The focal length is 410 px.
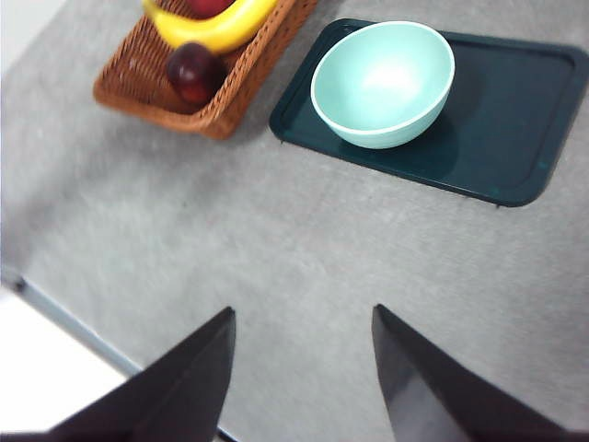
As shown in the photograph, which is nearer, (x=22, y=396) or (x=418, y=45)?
(x=418, y=45)

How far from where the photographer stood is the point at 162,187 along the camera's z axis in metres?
0.467

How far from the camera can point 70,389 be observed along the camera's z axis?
15.51 inches

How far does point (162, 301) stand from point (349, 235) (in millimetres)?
192

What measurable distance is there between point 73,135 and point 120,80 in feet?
0.414

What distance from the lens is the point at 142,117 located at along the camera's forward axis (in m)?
0.436

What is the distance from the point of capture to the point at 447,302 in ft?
1.034

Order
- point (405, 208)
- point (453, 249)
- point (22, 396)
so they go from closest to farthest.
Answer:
point (453, 249), point (405, 208), point (22, 396)

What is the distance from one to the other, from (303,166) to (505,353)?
0.239 metres

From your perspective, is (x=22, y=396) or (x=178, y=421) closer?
(x=178, y=421)

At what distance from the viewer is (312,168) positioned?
0.411 meters

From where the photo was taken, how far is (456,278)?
32.0 cm

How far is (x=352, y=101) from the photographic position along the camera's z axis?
1.318ft

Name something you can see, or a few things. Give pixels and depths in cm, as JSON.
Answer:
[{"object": "plum", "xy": [194, 73], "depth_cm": 43.9}, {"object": "banana", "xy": [216, 30], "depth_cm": 47.4}]

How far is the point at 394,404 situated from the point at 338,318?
0.786 ft

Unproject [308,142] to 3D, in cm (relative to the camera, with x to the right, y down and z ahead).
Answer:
(0.7, -7.9, 41.9)

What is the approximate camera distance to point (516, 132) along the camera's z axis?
0.350m

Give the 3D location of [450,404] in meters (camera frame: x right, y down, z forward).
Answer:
(0.026, 0.032, 0.072)
